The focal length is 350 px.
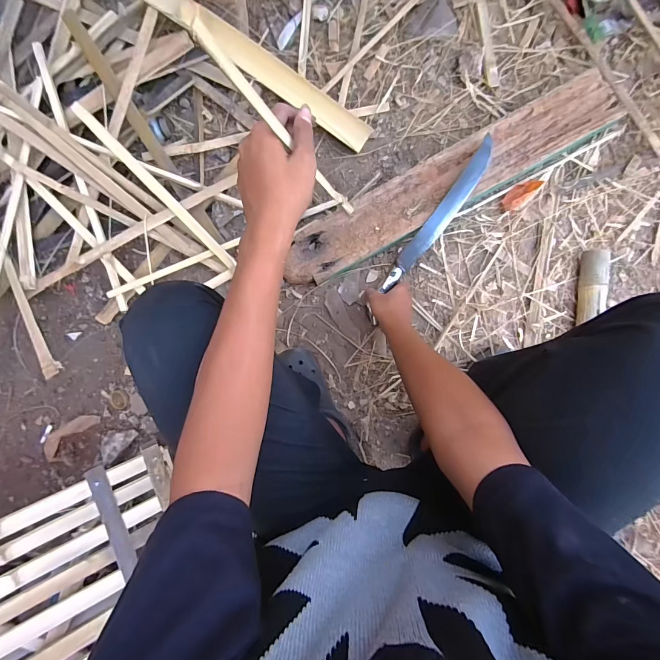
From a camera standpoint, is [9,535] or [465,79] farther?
[465,79]

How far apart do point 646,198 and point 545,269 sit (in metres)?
0.228

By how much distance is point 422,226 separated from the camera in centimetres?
67.8

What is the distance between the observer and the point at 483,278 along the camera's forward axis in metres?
0.709

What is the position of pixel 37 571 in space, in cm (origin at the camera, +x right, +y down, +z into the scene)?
(-51.1, 42.2, 61.1)

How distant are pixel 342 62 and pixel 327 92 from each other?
0.069 metres

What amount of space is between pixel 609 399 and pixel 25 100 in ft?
3.305

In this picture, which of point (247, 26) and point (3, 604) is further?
point (247, 26)

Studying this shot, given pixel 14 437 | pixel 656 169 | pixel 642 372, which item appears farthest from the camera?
pixel 14 437

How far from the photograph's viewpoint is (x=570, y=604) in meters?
0.216

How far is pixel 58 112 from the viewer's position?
0.676m

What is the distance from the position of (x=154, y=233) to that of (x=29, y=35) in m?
0.507

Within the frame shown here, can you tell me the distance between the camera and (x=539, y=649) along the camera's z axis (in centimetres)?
22.3

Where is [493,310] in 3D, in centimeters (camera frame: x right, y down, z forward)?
(32.6, -3.8, 69.8)

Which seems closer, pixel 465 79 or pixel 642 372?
pixel 642 372

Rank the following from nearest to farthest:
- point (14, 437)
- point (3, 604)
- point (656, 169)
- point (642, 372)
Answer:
point (642, 372) → point (3, 604) → point (656, 169) → point (14, 437)

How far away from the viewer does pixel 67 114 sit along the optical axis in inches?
26.99

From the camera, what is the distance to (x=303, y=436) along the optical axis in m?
0.437

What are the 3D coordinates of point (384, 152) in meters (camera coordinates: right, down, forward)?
(0.113, -0.370, 0.729)

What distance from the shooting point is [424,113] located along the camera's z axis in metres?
0.724

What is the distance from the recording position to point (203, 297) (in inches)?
14.29

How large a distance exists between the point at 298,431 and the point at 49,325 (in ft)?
2.211

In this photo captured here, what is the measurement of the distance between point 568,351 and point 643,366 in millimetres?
53
